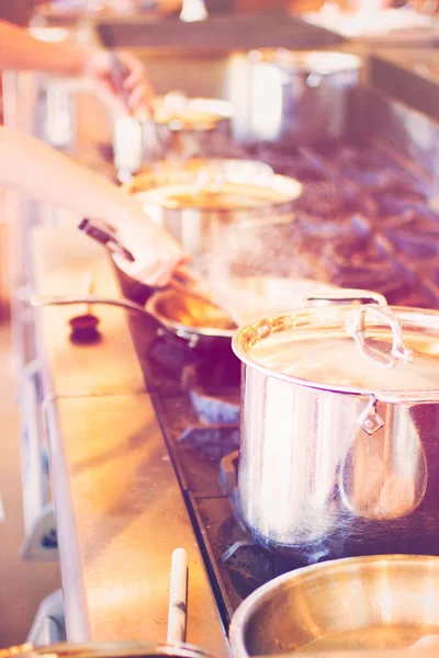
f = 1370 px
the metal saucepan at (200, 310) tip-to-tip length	0.5 m
